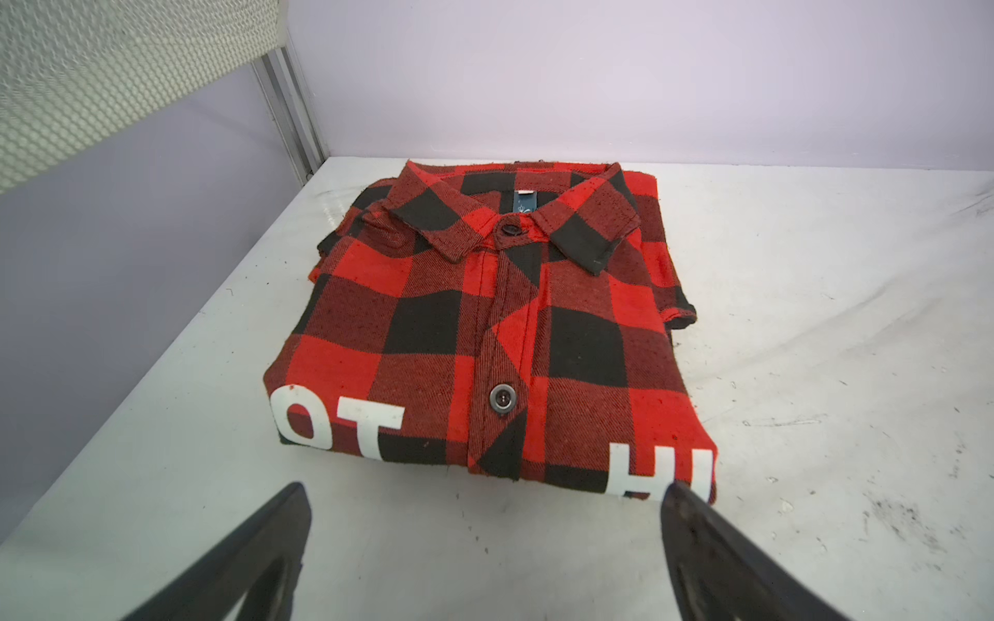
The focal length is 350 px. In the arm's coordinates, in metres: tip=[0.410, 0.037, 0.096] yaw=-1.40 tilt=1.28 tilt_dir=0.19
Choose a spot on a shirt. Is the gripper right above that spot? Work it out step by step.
Shirt: at (478, 348)
Spot straight below the gripper: (496, 575)
Offset right in the image ≈ -0.006 m
Offset up in the image ≈ 0.074 m
Image right, in the arm's axes = (cos(yaw), sin(yaw)) = (cos(-1.40), sin(-1.40)) = (0.170, -0.985)
Image up, in the arm's axes = (-sin(yaw), cos(yaw)) = (0.985, 0.170)
Move = offset right × image right + offset up × image up = -0.006 × (0.170, -0.985) + 0.074 × (0.985, 0.170) = (0.072, 0.018) m
Target = tip + move = (0.410, 0.037) + (0.072, 0.018) = (0.482, 0.055) m
Distance to move = √(0.072² + 0.018²) = 0.074 m
Lined up (within 0.02 m)? 0.074 ≥ 0.02, so no
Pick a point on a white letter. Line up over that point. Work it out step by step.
White letter: at (374, 415)
Spot straight below the gripper: (496, 575)
Offset right in the image ≈ -0.052 m
Offset up in the image ≈ 0.049 m
Image right, in the arm's axes = (cos(yaw), sin(yaw)) = (cos(-1.40), sin(-1.40)) = (0.170, -0.985)
Image up, in the arm's axes = (-sin(yaw), cos(yaw)) = (0.985, 0.170)
Move = offset right × image right + offset up × image up = -0.052 × (0.170, -0.985) + 0.049 × (0.985, 0.170) = (0.039, 0.060) m
Target = tip + move = (0.410, 0.037) + (0.039, 0.060) = (0.449, 0.097) m
Distance to move = √(0.039² + 0.060²) = 0.072 m
Lined up before the move (within 0.02 m)? 0.072 ≥ 0.02, so no
